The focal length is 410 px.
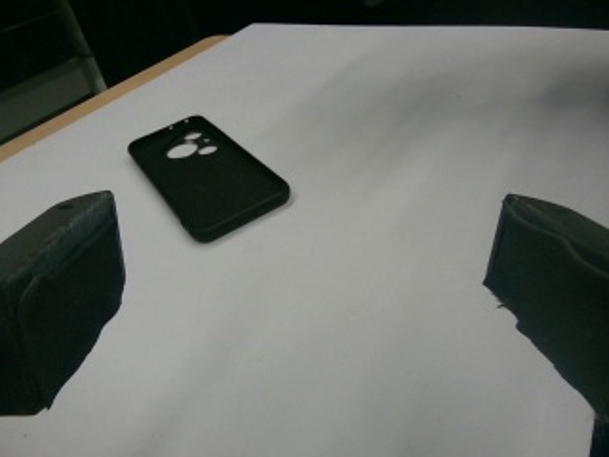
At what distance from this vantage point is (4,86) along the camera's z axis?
1736 mm

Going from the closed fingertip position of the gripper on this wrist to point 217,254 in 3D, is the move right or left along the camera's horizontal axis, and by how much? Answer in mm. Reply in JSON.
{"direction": "left", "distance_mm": 59}

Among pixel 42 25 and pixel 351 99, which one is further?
pixel 42 25

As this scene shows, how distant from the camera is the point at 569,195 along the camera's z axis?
0.275 m

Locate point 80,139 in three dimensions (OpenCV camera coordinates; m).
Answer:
(-0.235, -0.093, 0.418)

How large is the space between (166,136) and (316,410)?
0.302 metres

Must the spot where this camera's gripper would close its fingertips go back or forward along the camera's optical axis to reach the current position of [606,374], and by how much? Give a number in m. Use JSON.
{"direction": "back", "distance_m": 0.040}

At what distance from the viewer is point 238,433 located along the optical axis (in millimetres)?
180

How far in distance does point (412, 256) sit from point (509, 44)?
1.118 ft

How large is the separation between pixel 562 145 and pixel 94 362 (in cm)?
34.6

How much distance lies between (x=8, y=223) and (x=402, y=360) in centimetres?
31.7

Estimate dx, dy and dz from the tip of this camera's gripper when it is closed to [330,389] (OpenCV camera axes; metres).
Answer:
(0.009, 0.072, 0.080)

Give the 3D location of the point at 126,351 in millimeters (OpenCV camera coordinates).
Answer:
(-96, 66, 217)

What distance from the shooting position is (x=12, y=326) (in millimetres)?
62

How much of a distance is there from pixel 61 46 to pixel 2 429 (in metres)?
2.210

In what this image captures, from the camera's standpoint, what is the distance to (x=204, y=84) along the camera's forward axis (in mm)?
488

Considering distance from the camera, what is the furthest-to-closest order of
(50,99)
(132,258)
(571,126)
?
(50,99)
(571,126)
(132,258)

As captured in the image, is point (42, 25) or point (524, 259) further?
point (42, 25)

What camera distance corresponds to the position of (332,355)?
0.204 m

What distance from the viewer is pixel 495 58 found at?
17.28 inches

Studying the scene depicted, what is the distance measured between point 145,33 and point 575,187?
2.515m

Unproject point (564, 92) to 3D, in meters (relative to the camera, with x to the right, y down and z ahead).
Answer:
(0.226, -0.118, 0.373)

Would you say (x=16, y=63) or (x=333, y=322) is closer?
(x=333, y=322)

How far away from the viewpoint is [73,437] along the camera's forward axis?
0.604 feet

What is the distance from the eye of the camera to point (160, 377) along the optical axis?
0.203 metres

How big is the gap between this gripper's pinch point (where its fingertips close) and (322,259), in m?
0.142

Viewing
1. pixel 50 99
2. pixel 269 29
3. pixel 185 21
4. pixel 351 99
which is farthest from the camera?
pixel 185 21
